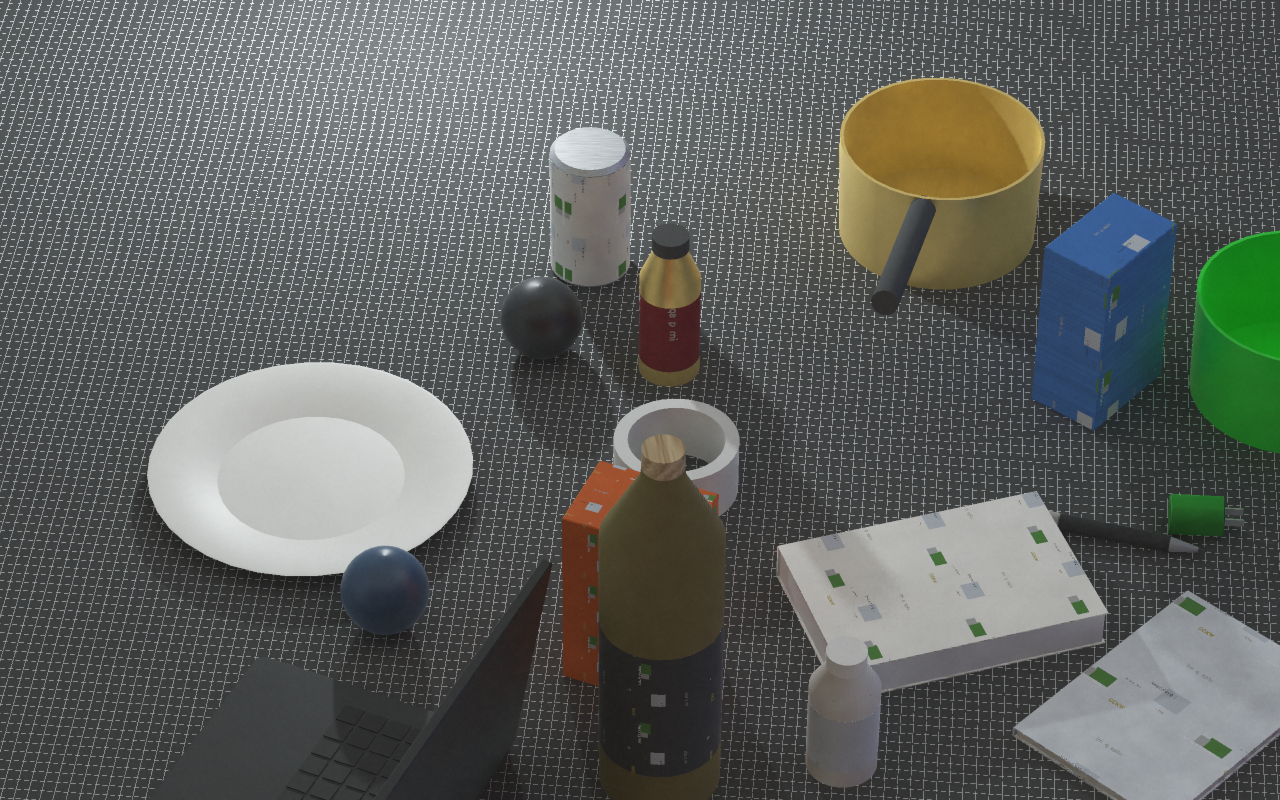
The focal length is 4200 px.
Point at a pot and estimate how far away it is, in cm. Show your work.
Pixel: (938, 185)
Edge pixels: (839, 196), (1038, 196)
Size in the image = 1038 - 839 = 199 px
Physical size ≈ 16.4 cm
Depth = focal length * physical size / size in the image = 4200 * 16.4 / 199 = 346.1 cm
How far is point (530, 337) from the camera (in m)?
3.368
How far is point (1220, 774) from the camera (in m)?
3.039
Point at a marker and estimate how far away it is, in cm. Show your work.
Pixel: (1122, 534)
Edge pixels: (1054, 520), (1207, 551)
Size in the image = sqrt((1207 - 1054)^2 + (551 - 520)^2) = 156 px
Physical size ≈ 11.9 cm
Depth = focal length * physical size / size in the image = 4200 * 11.9 / 156 = 320.4 cm
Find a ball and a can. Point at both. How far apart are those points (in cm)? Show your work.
Ball: pixel (541, 317), depth ≈ 336.2 cm
Can: pixel (590, 207), depth ≈ 342.0 cm
Difference in the image plane ≈ 9.8 cm
Depth difference = 342.0 - 336.2 = 5.8 cm
Distance = sqrt(difference in the image plane^2 + depth difference^2) = sqrt(9.8^2 + 5.8^2) = 11.4 cm
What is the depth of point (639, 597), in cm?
288.2
